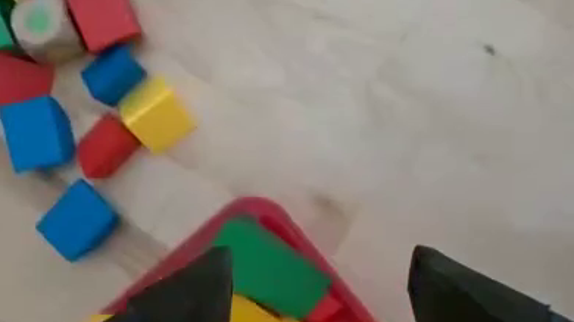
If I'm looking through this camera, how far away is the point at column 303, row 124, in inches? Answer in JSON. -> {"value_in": 11.3}
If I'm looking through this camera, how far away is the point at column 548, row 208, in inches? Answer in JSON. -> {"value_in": 11.0}
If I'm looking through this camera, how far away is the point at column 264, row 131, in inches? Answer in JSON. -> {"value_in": 11.3}
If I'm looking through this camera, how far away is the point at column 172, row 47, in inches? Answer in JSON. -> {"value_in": 11.5}
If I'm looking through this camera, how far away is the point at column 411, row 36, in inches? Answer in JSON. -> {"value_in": 11.3}
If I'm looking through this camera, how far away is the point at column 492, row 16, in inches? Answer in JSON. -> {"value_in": 11.3}
